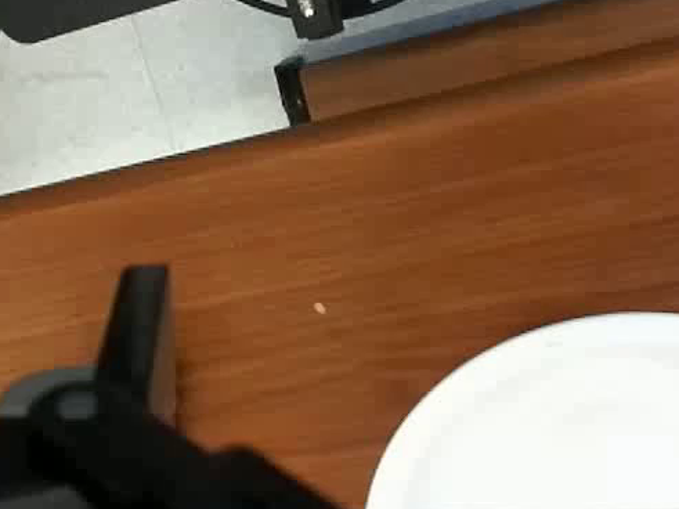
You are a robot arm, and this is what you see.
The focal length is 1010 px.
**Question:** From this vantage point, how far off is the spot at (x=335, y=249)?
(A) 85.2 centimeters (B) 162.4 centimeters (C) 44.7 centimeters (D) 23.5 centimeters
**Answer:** (C)

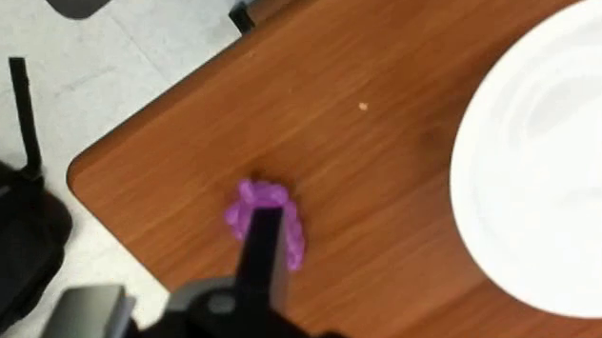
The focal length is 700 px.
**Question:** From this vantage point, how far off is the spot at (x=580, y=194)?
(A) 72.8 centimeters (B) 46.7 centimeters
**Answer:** (B)

